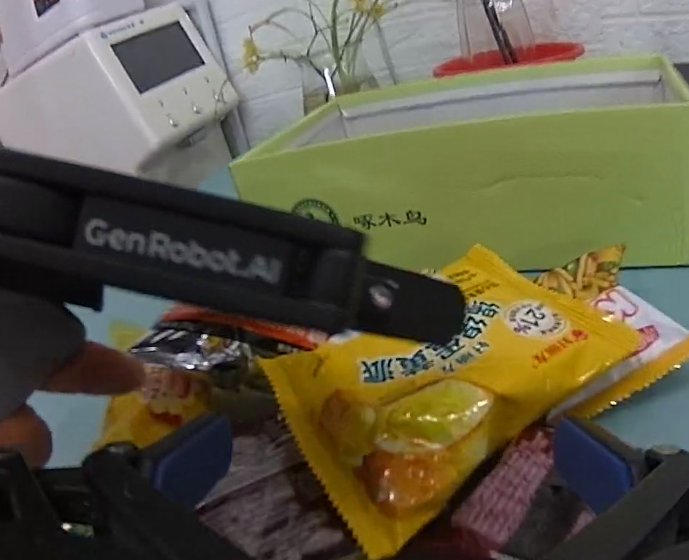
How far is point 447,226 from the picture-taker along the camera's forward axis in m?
0.302

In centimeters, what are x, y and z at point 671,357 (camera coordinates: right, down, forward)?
(12.3, 3.0, 17.9)

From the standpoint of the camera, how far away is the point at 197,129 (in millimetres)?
823

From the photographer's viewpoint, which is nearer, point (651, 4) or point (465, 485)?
point (465, 485)

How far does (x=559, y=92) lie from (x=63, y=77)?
0.737 meters

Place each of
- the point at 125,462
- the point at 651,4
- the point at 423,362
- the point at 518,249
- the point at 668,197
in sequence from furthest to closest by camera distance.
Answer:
the point at 651,4 > the point at 518,249 > the point at 668,197 > the point at 423,362 > the point at 125,462

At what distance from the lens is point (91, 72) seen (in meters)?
0.711

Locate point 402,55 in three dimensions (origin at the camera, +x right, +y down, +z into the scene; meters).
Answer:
(0.080, -0.332, 0.756)

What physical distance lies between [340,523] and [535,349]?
85 millimetres

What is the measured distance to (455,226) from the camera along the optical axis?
0.300 m

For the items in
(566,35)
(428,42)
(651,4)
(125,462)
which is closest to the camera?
(125,462)

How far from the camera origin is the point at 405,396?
0.548 feet

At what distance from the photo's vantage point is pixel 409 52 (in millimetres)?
748

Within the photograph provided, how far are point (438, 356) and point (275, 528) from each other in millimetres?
78

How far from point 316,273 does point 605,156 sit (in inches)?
7.88

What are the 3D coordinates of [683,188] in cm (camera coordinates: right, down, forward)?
(16.6, -4.6, 22.9)

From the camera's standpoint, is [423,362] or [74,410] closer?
[423,362]

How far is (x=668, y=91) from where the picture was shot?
29.3cm

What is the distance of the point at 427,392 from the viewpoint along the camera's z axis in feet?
0.543

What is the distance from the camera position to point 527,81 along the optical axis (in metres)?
0.381

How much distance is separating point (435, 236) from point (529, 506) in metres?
0.190

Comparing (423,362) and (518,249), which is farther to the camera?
(518,249)

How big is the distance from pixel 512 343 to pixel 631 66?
28.4 cm
